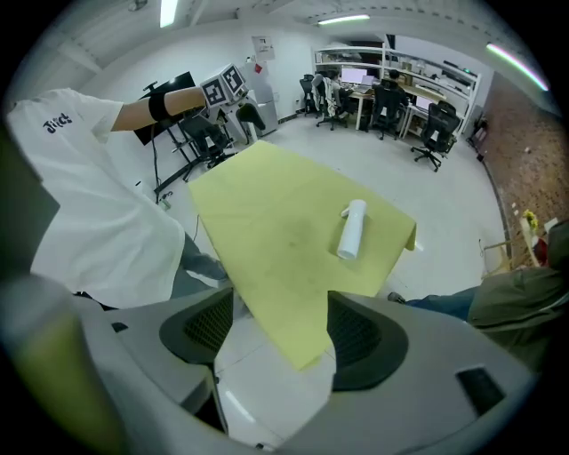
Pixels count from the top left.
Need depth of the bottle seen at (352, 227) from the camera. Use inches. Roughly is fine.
14in or so.
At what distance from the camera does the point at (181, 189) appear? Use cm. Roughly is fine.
200cm, roughly.
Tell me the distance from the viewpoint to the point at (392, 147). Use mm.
It's about 1743mm away.
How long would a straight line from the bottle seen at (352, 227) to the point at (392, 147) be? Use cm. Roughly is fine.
My estimate is 261cm.
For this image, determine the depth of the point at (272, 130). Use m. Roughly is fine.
It's about 2.55m away.
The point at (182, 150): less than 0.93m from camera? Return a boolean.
false
